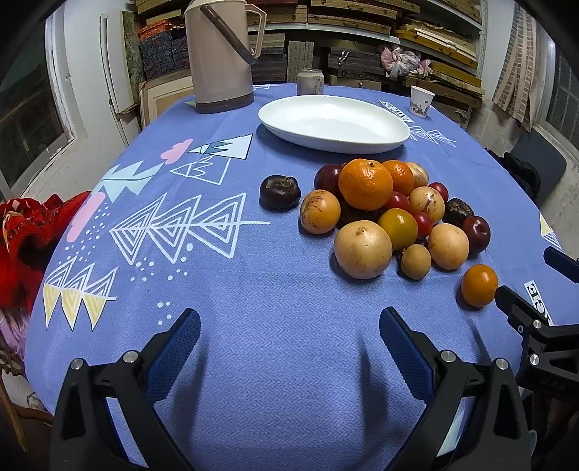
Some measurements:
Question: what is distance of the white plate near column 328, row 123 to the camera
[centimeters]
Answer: 35.6

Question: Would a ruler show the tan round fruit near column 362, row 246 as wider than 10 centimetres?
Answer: no

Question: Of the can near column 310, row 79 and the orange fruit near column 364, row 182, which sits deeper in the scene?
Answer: can

